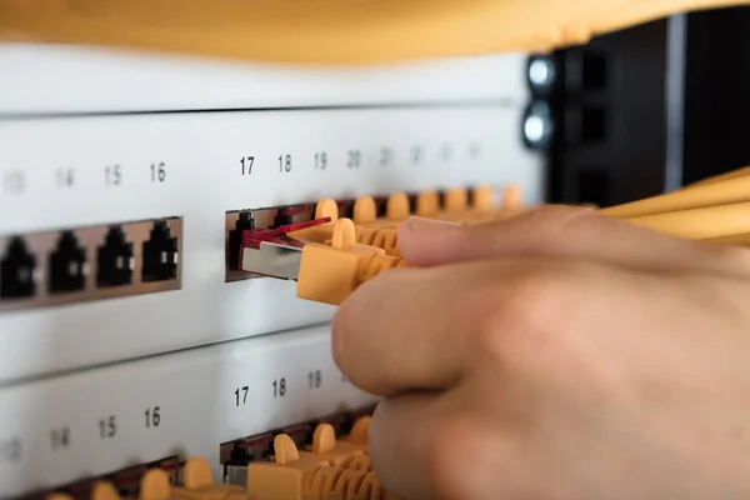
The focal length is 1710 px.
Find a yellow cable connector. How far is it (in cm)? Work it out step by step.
Position in the image: (340, 265)
Edges: (298, 284), (381, 249)
Apparent span = √((381 − 298)² + (284 − 249)²) = 90 px
Physical span ≈ 1.6 cm
Distance from the camera = focal length × physical span ÷ apparent span = 1710 × 1.6 ÷ 90 = 30.4 cm
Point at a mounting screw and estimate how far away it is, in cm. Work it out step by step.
Position in the image: (539, 125)
Edges: (538, 149), (539, 101)
Apparent span = √((539 − 538)² + (149 − 101)²) = 48 px
Physical span ≈ 1.2 cm
Distance from the camera = focal length × physical span ÷ apparent span = 1710 × 1.2 ÷ 48 = 42.8 cm
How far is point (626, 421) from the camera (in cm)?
25.5
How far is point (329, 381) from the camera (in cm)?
36.8
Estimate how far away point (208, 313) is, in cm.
33.6
